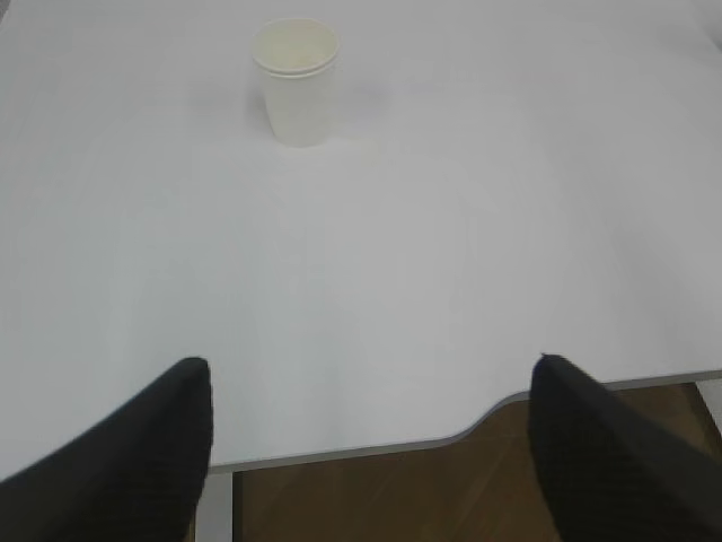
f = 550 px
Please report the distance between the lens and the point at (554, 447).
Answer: Approximately 10.5 centimetres
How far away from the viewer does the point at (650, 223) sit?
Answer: Approximately 44.2 centimetres
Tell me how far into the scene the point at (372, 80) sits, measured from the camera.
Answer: Approximately 55.9 centimetres
